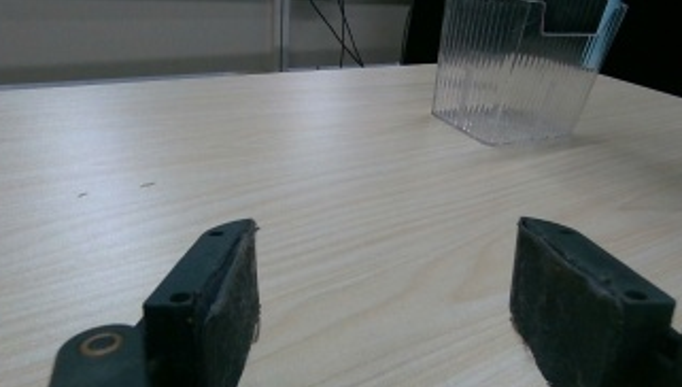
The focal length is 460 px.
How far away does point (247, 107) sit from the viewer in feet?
1.267

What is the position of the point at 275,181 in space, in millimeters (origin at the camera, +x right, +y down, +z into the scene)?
(-39, -7, 277)

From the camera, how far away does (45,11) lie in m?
1.253

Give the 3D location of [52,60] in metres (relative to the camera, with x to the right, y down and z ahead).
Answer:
(-0.805, -0.369, 1.315)

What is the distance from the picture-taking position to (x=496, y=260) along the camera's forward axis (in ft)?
0.740

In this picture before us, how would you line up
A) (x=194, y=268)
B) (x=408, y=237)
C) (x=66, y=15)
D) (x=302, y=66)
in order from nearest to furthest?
(x=194, y=268) < (x=408, y=237) < (x=66, y=15) < (x=302, y=66)

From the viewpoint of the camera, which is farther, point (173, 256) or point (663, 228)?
point (663, 228)

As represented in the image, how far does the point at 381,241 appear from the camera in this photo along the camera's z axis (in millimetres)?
232

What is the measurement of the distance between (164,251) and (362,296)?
92 mm

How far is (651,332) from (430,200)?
8.26 inches

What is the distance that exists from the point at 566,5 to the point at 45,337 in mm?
423

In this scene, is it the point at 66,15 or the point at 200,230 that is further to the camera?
the point at 66,15

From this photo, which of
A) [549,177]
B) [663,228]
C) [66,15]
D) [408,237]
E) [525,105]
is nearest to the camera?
[408,237]

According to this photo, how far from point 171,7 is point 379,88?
1.175 metres

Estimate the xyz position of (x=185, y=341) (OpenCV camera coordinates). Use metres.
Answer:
(-0.023, 0.022, 0.067)

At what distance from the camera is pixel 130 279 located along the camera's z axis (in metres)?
0.191

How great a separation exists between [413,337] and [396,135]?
213 mm

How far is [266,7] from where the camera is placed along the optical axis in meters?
1.568

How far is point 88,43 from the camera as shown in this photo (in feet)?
4.398

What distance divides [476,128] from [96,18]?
4.320ft

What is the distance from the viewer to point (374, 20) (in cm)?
176.9

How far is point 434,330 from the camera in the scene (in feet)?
0.588

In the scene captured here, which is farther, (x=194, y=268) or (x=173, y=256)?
(x=173, y=256)
